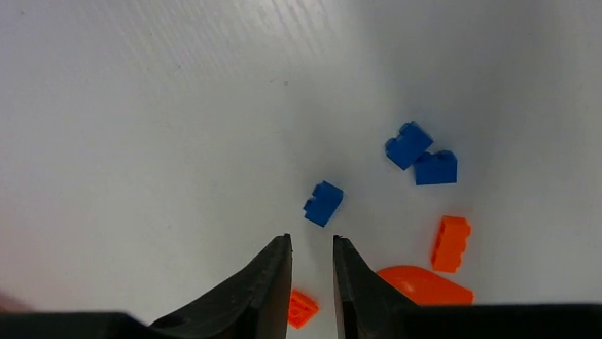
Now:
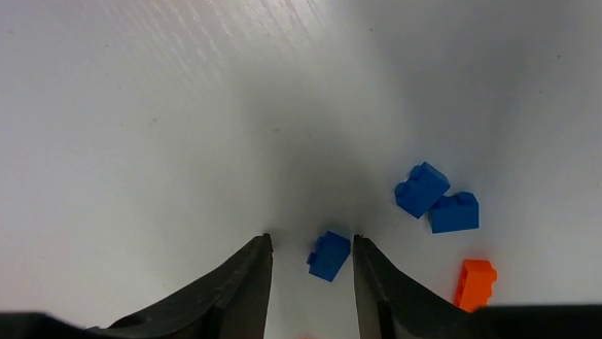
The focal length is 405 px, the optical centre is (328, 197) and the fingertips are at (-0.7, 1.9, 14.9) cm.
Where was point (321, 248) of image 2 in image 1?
[316, 195]
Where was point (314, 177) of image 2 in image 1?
[316, 128]
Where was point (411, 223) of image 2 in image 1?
[398, 174]
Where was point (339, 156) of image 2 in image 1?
[339, 109]
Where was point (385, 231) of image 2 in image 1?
[376, 181]
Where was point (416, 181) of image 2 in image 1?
[404, 136]
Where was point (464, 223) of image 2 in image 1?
[444, 177]
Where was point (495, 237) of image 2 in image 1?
[471, 192]
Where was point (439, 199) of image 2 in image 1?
[423, 153]
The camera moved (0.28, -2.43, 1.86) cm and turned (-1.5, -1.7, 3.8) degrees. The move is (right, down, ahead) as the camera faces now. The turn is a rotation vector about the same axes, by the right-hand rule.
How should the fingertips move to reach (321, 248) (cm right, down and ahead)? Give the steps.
In image 1: (316, 195)
Lens distortion: small
Corrected for the turn = (316, 195) rotated by (1.5, 1.7, -3.8) degrees = (328, 185)
Shift in y = 185 − 248 = -63 px
Pixels from centre = 185 − 197 = -12 px
Depth = (focal length × move down − pixels from centre × move ahead) ÷ shift = (405 × (-2.43) − (-12) × 1.86) ÷ (-63) = (-984.15 − (-22.32)) ÷ (-63) = -961.83 ÷ (-63) = 15.3 cm
Right of the camera = (x − centre x) × depth ÷ focal length = (321 − 328) × 15.3 ÷ 405 = -0.3 cm
Down from the camera = (y − centre y) × depth ÷ focal length = (248 − 197) × 15.3 ÷ 405 = 1.9 cm
Offset = (right, down, depth) − fingertips = (-0.3, 1.9, 15.3) − (-0.7, 1.9, 14.9) = (0.4, 0.0, 0.4) cm
Between the fingers? yes
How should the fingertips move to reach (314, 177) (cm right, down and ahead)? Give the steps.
In image 1: (316, 128)
Lens distortion: small
Corrected for the turn = (316, 128) rotated by (1.5, 1.7, -3.8) degrees = (323, 118)
Shift in y = 118 − 177 = -59 px
Pixels from centre = 118 − 197 = -79 px
Depth = (focal length × move down − pixels from centre × move ahead) ÷ shift = (405 × (-2.43) − (-79) × 1.86) ÷ (-59) = (-984.15 − (-146.94)) ÷ (-59) = -837.21 ÷ (-59) = 14.2 cm
Right of the camera = (x − centre x) × depth ÷ focal length = (314 − 328) × 14.2 ÷ 405 = -0.5 cm
Down from the camera = (y − centre y) × depth ÷ focal length = (177 − 197) × 14.2 ÷ 405 = -0.7 cm
Offset = (right, down, depth) − fingertips = (-0.5, -0.7, 14.2) − (-0.7, 1.9, 14.9) = (0.2, -2.6, -0.7) cm
Between the fingers? no
